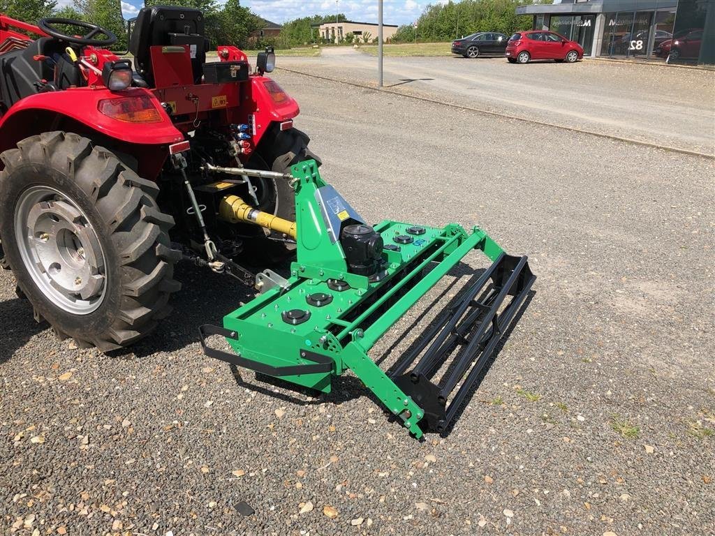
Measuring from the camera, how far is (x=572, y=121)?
10.6 m

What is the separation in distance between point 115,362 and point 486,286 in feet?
8.30

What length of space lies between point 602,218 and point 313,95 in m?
9.21

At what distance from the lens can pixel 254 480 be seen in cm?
251

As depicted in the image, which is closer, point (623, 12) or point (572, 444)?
point (572, 444)

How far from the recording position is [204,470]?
2.56m

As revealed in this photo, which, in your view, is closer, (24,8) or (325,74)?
(325,74)

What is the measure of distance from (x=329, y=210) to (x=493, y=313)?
1.11 meters

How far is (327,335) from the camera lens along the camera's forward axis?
108 inches

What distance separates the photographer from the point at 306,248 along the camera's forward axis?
3293 mm

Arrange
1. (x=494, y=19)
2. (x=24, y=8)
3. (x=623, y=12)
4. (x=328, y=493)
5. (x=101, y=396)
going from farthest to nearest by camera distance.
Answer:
(x=494, y=19), (x=24, y=8), (x=623, y=12), (x=101, y=396), (x=328, y=493)

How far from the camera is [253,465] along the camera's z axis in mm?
2600

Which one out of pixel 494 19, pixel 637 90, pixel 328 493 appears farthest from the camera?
pixel 494 19

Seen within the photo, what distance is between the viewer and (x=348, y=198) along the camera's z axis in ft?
21.2

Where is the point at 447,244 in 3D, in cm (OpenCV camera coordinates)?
(59, -15, 382)

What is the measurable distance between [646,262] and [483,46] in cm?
2449

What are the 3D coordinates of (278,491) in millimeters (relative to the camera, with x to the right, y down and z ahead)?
(-329, 937, 2451)

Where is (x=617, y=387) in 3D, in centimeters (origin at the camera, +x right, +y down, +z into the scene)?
(140, 64, 315)

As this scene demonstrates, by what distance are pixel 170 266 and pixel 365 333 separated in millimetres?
1144

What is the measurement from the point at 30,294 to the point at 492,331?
2772 mm

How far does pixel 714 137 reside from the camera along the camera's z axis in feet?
31.1

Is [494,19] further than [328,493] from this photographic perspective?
Yes

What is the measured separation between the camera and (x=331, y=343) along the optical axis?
2727 mm
